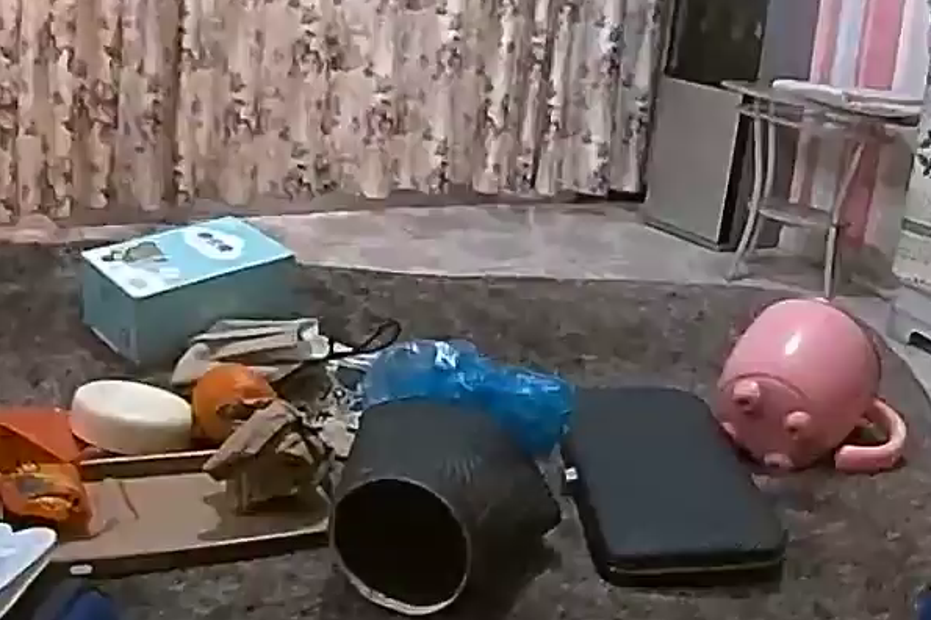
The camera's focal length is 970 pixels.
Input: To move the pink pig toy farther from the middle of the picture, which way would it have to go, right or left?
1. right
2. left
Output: 1.
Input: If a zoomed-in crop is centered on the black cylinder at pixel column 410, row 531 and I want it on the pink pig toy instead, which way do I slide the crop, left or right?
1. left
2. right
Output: 2.
